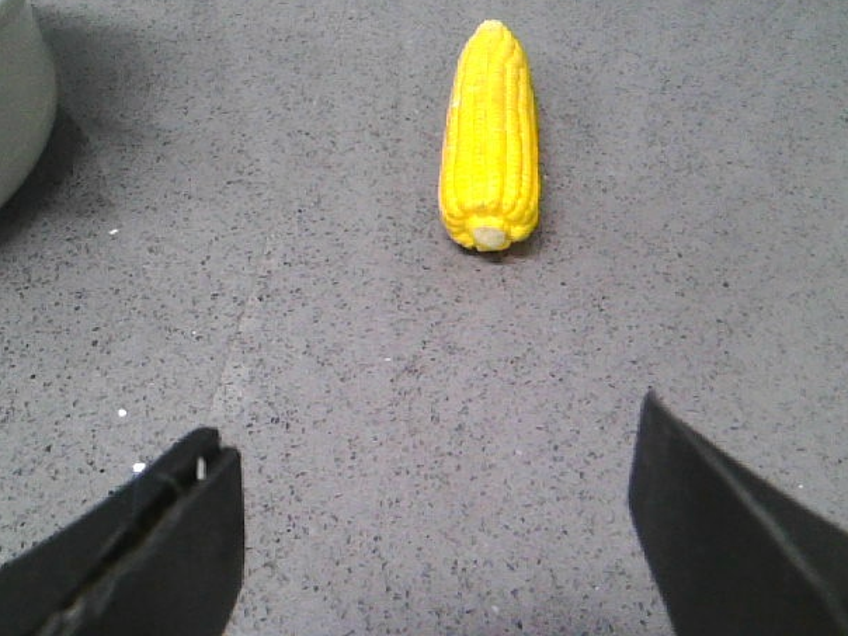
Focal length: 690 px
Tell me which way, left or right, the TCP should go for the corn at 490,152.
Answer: right
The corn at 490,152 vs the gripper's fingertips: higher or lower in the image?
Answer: higher
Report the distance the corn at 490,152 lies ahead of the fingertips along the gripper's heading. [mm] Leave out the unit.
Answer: 250
